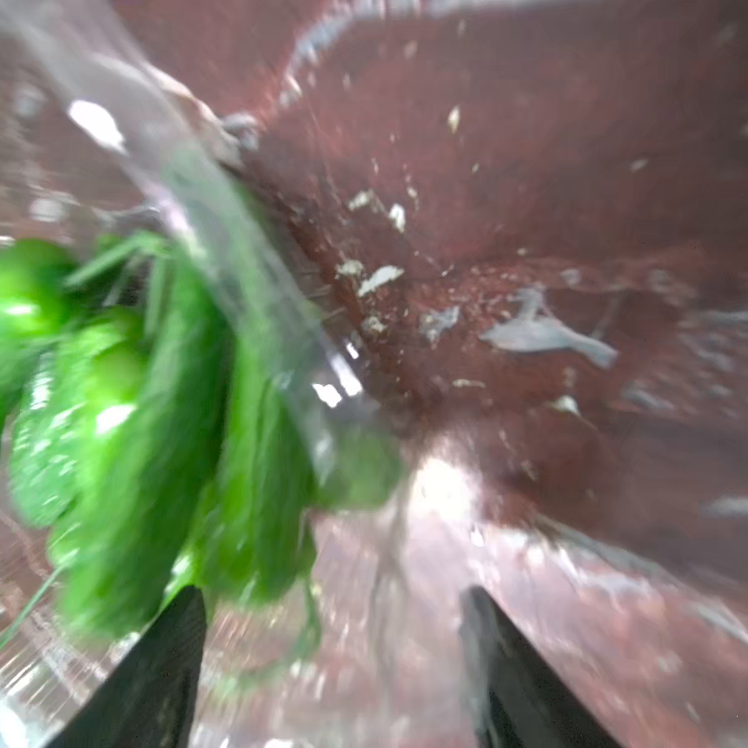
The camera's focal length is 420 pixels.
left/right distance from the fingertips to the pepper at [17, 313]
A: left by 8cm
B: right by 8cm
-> A
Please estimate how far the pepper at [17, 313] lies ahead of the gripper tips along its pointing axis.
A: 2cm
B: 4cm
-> B
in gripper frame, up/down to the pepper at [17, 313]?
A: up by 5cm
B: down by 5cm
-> A
